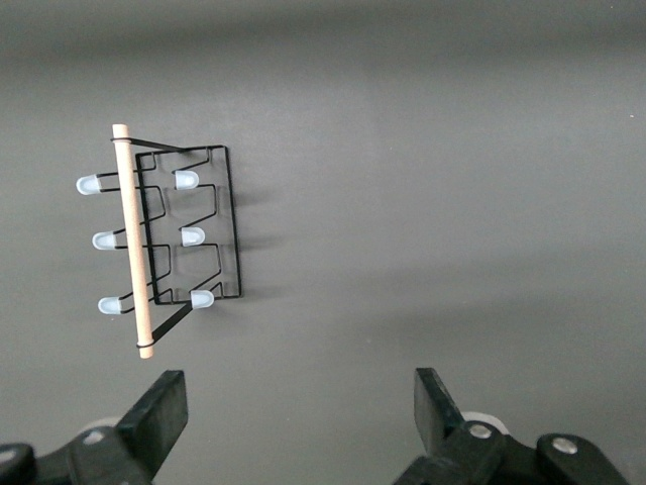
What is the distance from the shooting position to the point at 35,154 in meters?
0.573

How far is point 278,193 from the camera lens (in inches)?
22.77

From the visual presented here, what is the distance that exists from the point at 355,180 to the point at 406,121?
110mm

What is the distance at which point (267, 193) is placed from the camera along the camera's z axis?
578 millimetres

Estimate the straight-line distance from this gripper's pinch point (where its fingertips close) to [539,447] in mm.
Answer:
93

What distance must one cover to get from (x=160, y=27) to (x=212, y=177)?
218 mm

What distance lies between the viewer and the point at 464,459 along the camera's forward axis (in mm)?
93

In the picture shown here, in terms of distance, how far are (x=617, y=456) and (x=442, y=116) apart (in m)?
0.613

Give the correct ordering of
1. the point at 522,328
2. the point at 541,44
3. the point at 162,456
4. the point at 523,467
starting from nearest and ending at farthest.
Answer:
the point at 523,467 → the point at 162,456 → the point at 541,44 → the point at 522,328

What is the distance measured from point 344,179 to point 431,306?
9.24 inches

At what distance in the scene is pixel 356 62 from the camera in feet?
1.807

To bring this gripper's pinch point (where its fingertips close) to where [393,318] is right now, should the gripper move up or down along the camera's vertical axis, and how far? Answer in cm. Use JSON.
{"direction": "down", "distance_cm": 4.9}

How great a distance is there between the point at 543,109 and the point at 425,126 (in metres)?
0.171

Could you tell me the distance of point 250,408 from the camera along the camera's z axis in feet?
2.059

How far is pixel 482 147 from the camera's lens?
1.857ft

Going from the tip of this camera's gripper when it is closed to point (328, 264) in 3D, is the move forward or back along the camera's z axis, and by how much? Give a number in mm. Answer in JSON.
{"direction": "forward", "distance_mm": 429}

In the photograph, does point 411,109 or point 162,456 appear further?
point 411,109

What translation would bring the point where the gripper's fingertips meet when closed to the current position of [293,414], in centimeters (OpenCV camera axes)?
(-4.3, 20.8, 46.4)

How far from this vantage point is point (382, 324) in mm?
606

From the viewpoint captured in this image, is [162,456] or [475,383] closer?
[162,456]

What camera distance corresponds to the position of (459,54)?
1.798 ft

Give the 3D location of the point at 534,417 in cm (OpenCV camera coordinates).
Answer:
(33.5, 27.5, 62.4)

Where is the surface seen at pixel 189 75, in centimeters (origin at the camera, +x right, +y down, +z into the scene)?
(-19.6, -24.5, 55.5)

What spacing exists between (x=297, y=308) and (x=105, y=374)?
0.328 metres

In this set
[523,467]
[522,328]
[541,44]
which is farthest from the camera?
[522,328]

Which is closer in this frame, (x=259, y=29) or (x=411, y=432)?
(x=259, y=29)

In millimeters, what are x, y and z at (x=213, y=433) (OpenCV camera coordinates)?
(-184, 305, 635)
